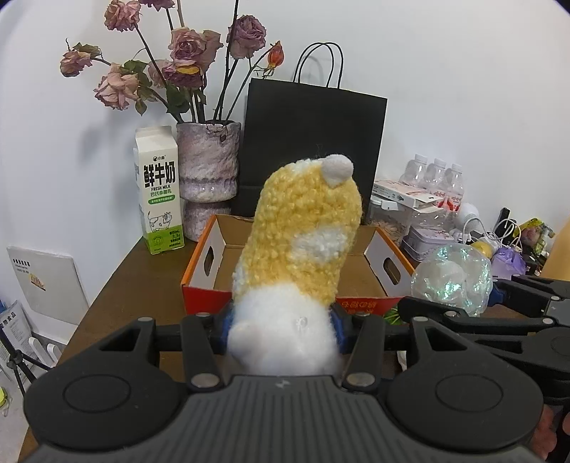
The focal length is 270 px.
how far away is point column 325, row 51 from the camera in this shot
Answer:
0.467m
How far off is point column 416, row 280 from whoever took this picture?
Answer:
0.167m
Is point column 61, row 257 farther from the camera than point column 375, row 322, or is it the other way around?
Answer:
point column 61, row 257
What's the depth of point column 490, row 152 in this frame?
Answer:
0.571m
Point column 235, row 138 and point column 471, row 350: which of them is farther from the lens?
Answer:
point column 235, row 138
